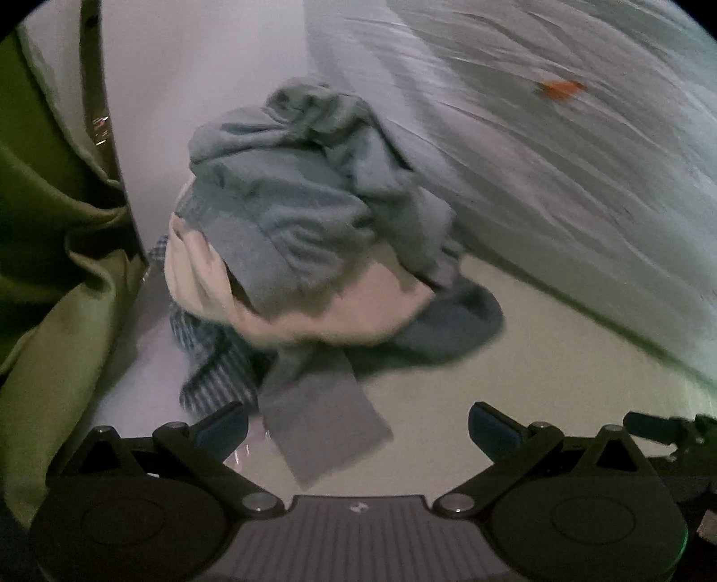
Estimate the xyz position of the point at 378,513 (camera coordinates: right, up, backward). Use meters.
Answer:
(0.003, -0.037, -0.056)

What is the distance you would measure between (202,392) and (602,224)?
1.701 feet

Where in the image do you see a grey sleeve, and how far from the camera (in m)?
[323, 421], 0.286 m

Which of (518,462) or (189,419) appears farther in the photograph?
(189,419)

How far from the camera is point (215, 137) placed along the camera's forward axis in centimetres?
21.9

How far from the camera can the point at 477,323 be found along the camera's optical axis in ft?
1.288

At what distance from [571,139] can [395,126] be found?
275 mm

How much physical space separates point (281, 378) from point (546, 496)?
0.249m

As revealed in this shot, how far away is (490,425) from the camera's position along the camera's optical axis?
112 mm

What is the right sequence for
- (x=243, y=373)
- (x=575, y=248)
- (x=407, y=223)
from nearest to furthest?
(x=243, y=373) → (x=407, y=223) → (x=575, y=248)

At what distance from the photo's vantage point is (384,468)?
26.9 cm

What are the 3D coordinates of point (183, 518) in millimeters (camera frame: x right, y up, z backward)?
(-33, -37, -48)

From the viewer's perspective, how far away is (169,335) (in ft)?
1.132

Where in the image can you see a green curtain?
[54,251]

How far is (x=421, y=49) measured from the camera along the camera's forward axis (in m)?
0.359

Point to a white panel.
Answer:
(202, 81)

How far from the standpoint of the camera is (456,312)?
0.392 metres

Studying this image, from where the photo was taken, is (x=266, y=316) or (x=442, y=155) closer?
(x=266, y=316)

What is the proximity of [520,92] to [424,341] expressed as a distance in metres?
0.351

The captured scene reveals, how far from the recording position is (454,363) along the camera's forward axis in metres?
0.364
